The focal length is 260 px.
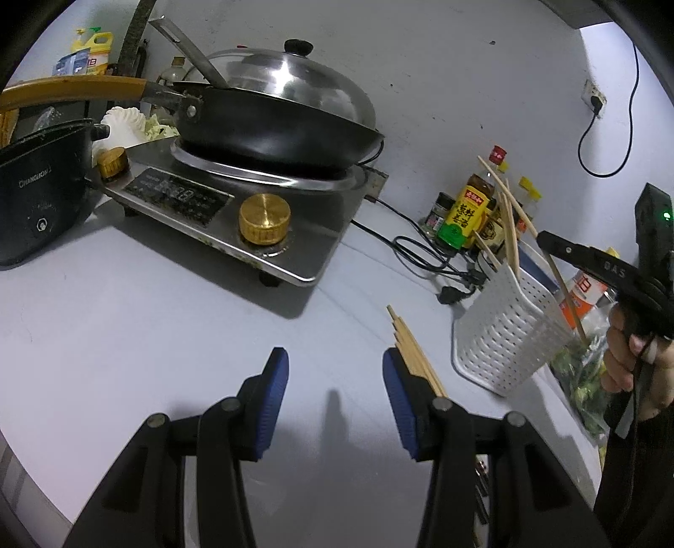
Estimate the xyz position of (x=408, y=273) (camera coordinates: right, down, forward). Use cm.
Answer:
(11.5, -2.2, 38.6)

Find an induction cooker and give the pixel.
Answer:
(235,211)

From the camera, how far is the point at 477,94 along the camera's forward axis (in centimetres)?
39.8

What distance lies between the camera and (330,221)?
23.4cm

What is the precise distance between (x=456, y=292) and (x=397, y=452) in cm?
26.0

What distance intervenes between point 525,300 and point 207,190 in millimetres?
311

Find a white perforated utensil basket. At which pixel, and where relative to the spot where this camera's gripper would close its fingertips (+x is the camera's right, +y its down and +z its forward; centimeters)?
[502, 332], offset (16.5, 0.9, 8.0)

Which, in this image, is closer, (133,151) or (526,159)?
(133,151)

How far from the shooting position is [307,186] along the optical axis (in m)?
0.270

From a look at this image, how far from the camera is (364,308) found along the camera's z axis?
285mm

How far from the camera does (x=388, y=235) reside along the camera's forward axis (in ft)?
1.544

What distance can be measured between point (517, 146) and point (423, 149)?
0.250 metres

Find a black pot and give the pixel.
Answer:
(37,193)

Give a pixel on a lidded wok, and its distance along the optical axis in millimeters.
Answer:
[277,114], 191 millimeters

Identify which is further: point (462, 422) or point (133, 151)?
point (133, 151)

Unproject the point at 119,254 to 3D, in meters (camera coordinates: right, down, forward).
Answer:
(-0.232, -0.036, 0.207)

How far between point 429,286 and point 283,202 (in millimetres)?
276

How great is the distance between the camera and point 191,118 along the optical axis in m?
0.184

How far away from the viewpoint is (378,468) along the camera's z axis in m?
0.153

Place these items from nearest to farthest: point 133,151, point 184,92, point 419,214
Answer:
point 184,92 → point 133,151 → point 419,214

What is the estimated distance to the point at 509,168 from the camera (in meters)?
0.474
